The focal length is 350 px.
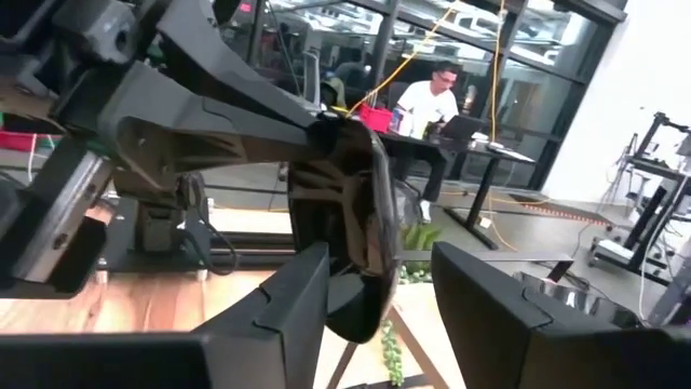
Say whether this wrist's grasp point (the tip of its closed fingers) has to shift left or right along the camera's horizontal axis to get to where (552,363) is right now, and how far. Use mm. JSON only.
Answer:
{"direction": "right", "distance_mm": 20}

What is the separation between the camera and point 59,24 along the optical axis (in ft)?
0.38

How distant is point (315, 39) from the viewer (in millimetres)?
3196

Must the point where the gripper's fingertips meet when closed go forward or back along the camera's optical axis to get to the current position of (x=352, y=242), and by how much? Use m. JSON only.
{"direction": "forward", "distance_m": 0.041}

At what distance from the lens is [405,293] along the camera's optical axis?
10.28 inches

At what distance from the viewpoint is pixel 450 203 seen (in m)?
3.63

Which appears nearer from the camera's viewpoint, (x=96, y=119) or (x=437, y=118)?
(x=96, y=119)

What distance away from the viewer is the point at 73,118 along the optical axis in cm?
11.8

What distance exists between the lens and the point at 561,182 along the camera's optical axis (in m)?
4.27

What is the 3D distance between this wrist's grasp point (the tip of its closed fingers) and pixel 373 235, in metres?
0.03

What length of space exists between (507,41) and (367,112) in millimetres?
1999

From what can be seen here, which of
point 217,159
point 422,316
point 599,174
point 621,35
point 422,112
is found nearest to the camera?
point 217,159

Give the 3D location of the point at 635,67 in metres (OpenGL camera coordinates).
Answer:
(3.017, 1.347, -3.664)

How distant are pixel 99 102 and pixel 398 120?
2.48 meters

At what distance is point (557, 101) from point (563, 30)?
2.423 ft

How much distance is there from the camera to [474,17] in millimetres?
3299

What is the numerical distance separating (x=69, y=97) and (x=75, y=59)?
14 mm

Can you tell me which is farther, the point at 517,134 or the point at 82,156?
the point at 517,134

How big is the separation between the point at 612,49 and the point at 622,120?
77.7 centimetres

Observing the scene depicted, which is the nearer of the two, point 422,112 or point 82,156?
point 82,156

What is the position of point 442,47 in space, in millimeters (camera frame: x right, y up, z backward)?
(867, 1404, -3310)

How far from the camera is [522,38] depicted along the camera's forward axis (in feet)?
11.55

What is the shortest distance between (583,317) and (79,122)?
0.15 m

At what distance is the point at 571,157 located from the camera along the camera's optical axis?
13.598 ft

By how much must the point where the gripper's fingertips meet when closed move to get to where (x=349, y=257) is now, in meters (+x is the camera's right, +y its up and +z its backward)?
(-0.011, -0.009, -0.044)

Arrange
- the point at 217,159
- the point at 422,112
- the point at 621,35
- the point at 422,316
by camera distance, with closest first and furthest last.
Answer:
1. the point at 217,159
2. the point at 422,316
3. the point at 422,112
4. the point at 621,35

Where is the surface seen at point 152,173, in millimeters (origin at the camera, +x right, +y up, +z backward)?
(-82, 9, -143)
